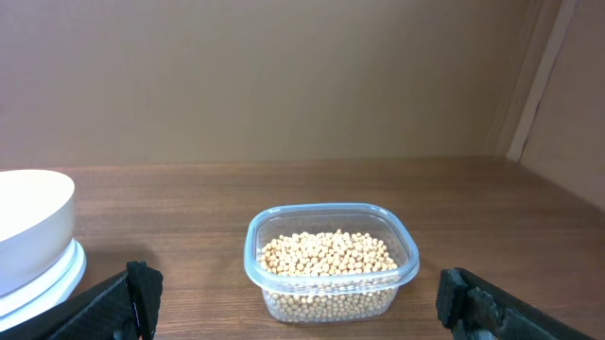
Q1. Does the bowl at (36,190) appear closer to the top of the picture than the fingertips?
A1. Yes.

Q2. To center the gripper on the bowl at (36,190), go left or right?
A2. Left.

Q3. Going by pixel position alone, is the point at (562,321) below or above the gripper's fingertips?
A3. Below.

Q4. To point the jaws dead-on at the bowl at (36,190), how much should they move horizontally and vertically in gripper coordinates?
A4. 30.7 centimeters to the left, 9.7 centimeters down.

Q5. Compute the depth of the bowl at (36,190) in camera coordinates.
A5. 35.2 centimeters.

